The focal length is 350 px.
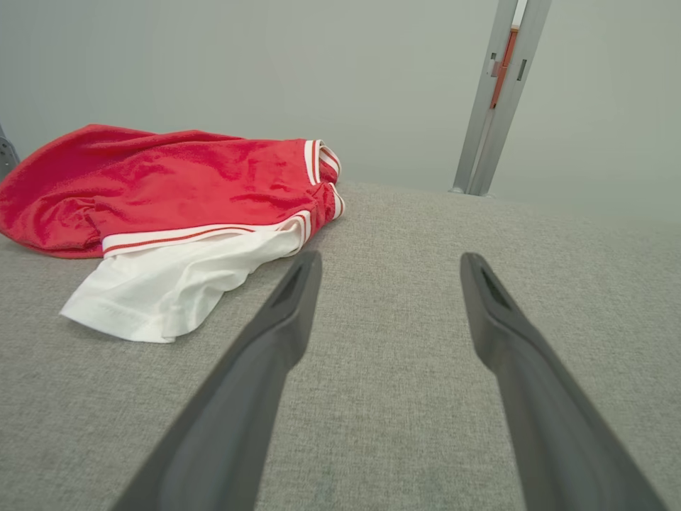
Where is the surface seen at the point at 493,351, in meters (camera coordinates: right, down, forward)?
(0.035, 0.022, 0.077)

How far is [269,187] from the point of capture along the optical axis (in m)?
0.329

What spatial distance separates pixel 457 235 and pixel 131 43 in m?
0.689

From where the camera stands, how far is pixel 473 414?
183 mm

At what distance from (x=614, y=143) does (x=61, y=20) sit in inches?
41.62

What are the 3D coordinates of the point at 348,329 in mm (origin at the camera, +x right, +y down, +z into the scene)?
(6, 48, 225)

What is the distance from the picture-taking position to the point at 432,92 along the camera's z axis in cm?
61.6

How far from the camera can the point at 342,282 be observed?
0.259m

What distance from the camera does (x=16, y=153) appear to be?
0.805m

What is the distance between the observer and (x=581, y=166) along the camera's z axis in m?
0.641

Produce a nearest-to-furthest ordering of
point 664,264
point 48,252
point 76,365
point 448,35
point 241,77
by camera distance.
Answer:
point 76,365
point 48,252
point 664,264
point 448,35
point 241,77

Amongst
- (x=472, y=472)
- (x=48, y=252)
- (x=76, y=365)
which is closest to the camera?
(x=472, y=472)

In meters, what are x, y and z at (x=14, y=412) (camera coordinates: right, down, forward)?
(-0.164, 0.079, 0.185)

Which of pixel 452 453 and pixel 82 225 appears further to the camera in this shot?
pixel 82 225

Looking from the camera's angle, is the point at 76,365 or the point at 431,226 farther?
the point at 431,226

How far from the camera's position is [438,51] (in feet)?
1.890

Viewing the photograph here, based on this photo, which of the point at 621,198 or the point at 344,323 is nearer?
the point at 344,323

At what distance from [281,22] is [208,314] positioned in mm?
565

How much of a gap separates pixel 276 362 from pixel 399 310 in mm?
172

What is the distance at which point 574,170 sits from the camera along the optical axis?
2.127 ft

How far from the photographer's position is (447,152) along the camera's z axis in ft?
2.220

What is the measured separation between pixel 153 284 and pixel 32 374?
0.076 m

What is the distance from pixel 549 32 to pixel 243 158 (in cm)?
55.1
